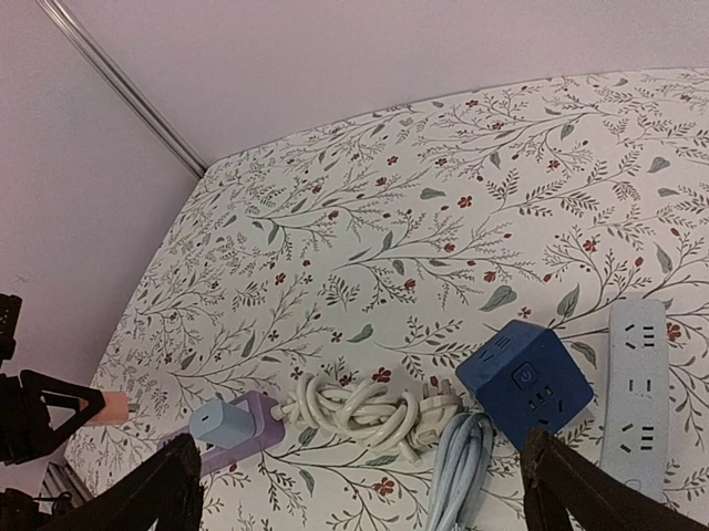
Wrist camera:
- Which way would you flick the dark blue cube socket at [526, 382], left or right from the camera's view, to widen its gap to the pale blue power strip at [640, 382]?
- Left.
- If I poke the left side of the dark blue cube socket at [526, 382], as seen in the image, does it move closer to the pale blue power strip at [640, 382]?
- Yes.
